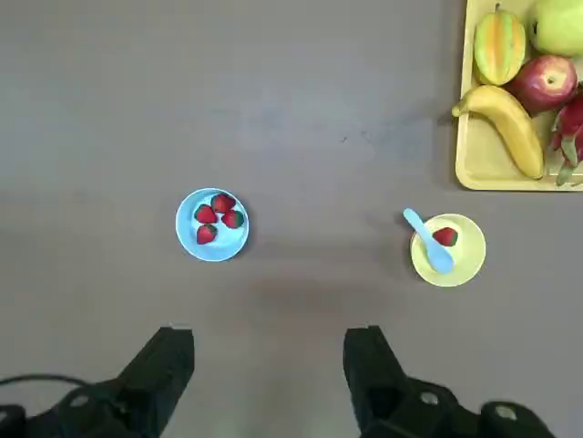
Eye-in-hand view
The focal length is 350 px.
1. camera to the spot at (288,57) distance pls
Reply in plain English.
The estimated depth of the spot at (288,57) from the camera is 57.0 centimeters.
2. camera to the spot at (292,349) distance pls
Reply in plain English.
The estimated depth of the spot at (292,349) from the camera is 64.4 centimeters.
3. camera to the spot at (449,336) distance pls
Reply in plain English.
The estimated depth of the spot at (449,336) from the camera is 63.1 centimeters.
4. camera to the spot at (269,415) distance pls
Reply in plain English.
The estimated depth of the spot at (269,415) from the camera is 66.7 centimeters.
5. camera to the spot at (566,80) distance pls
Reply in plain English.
The estimated depth of the spot at (566,80) from the camera is 49.3 centimeters.
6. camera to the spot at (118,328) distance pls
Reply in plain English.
The estimated depth of the spot at (118,328) from the camera is 64.9 centimeters.
